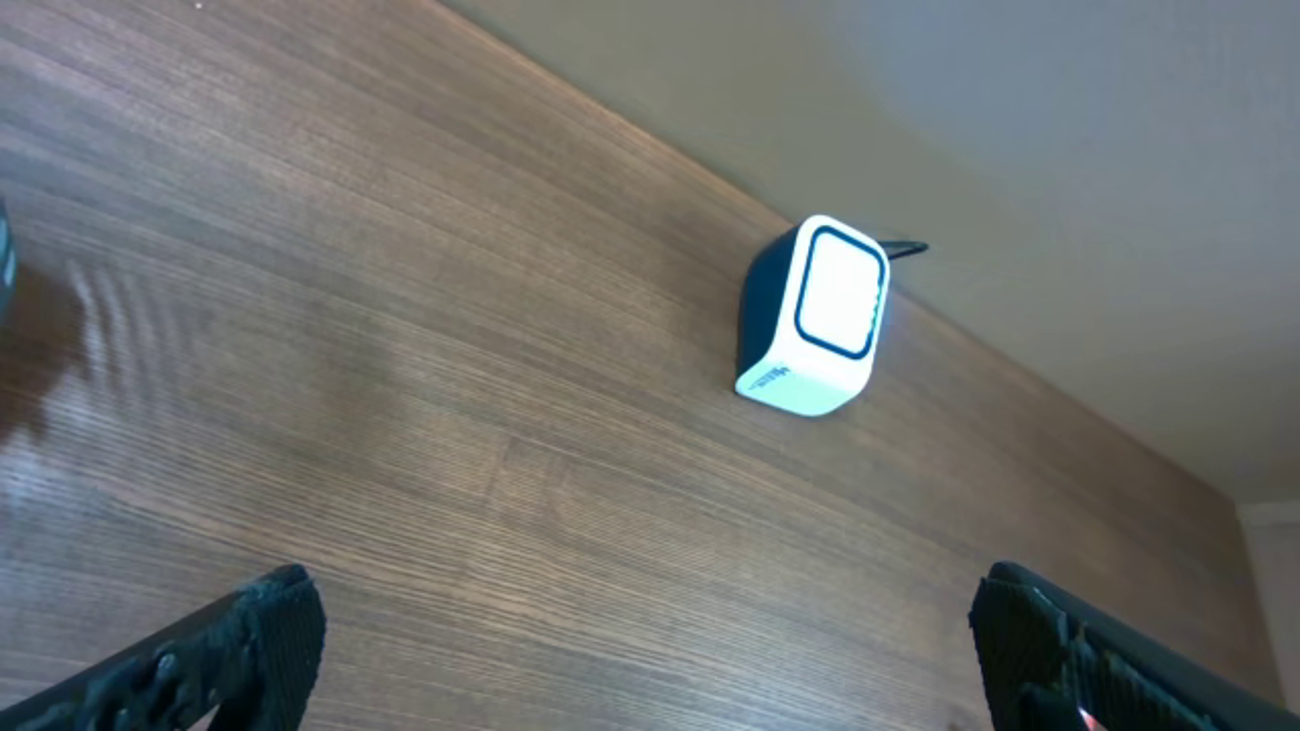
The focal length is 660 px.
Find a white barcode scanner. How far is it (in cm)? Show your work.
Position in the image: (819, 275)
Edges: (773, 404), (852, 228)
Apparent size = √((852 - 773)² + (404 - 228)²) = 193 px
Actual size ≈ 13.8 cm
Distance from the camera = focal length × actual size / apparent size = 660 × 13.8 / 193 = 47.2 cm
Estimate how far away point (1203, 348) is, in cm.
62.6
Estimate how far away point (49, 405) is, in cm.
28.4
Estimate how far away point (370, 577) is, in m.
0.324
